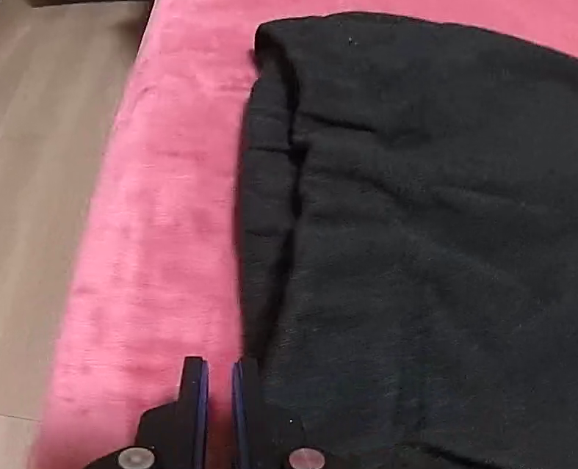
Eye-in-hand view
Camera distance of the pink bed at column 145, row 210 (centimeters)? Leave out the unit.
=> 21.6
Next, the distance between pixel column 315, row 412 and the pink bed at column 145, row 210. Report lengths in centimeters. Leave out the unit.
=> 13.8
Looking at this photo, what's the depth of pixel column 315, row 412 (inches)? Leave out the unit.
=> 4.8
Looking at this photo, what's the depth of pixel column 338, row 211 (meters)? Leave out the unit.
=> 0.183
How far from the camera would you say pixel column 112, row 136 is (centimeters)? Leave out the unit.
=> 26.2
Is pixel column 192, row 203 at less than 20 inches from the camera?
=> yes
